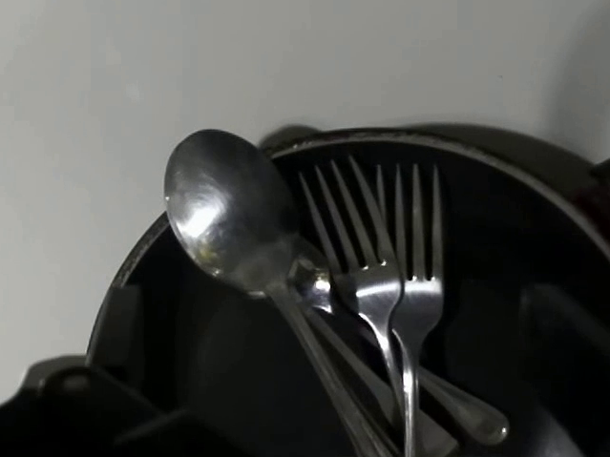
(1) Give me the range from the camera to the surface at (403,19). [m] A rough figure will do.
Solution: roughly 0.28 meters
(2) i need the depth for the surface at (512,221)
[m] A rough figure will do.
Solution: roughly 0.26 meters
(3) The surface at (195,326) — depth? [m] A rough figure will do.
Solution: roughly 0.28 meters
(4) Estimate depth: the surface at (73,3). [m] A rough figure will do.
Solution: roughly 0.27 meters
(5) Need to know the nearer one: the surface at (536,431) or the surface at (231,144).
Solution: the surface at (231,144)
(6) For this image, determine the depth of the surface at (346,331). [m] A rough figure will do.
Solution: roughly 0.27 meters
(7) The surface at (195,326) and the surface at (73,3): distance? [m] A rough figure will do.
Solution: roughly 0.14 meters
